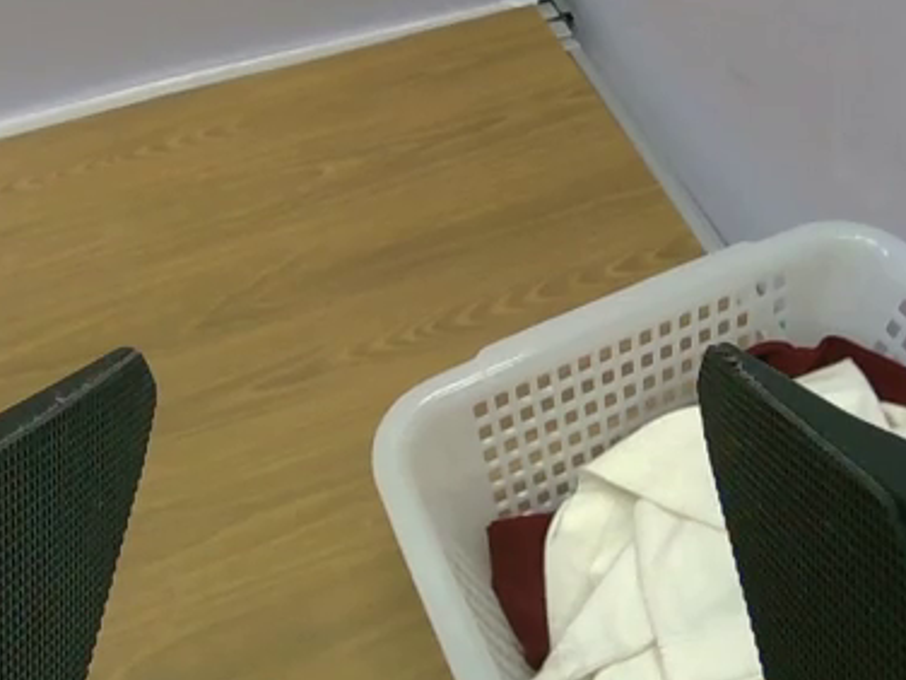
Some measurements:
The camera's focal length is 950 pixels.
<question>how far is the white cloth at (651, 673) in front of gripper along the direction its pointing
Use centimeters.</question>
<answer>2.3</answer>
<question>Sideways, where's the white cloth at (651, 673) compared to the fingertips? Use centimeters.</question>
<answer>7.9 to the right</answer>
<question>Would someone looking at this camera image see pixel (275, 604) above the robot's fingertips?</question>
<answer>no</answer>
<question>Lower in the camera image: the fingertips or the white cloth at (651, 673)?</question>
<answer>the white cloth at (651, 673)</answer>
